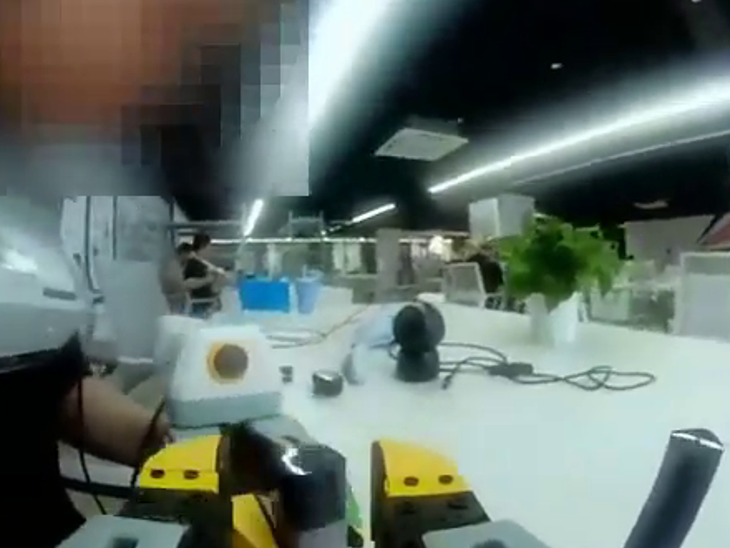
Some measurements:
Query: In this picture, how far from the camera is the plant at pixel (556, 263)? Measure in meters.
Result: 0.746 m
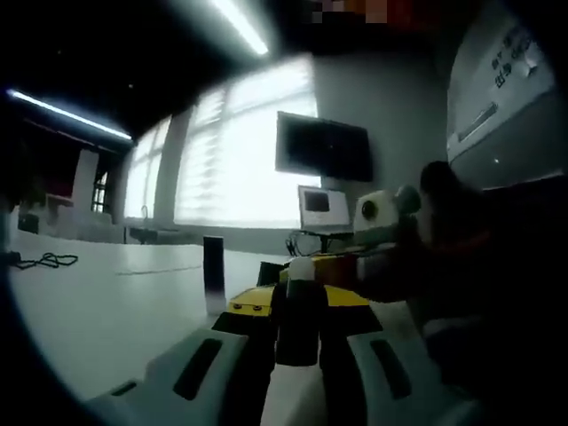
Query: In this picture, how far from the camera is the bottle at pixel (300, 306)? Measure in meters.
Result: 0.088 m
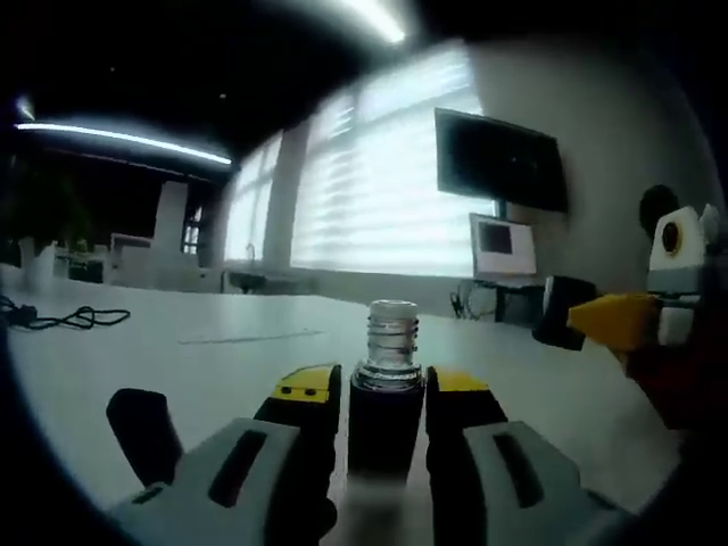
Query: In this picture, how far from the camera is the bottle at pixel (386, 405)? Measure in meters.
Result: 0.083 m
